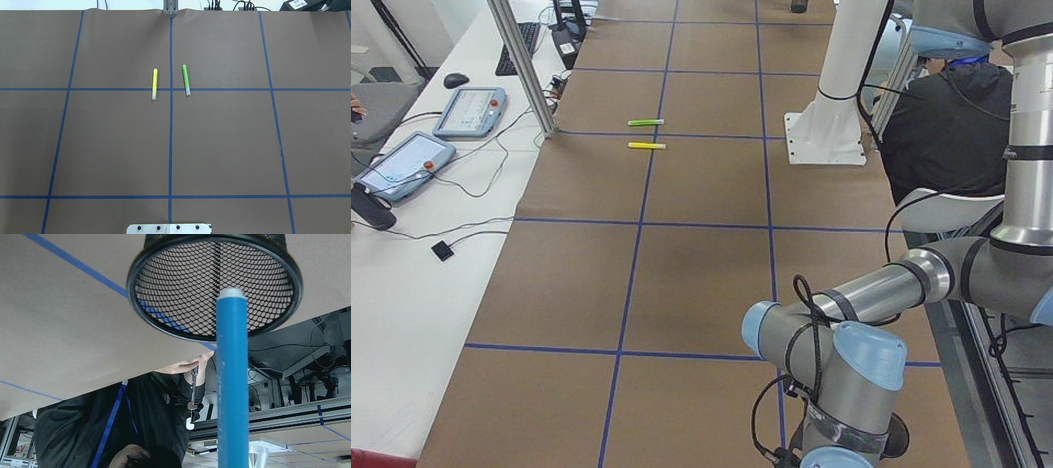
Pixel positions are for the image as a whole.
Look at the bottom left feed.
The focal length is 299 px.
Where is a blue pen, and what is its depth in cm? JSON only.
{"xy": [233, 395], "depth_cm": 12.7}
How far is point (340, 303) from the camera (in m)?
0.310
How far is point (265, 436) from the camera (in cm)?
106.1
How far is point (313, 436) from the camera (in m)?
1.030
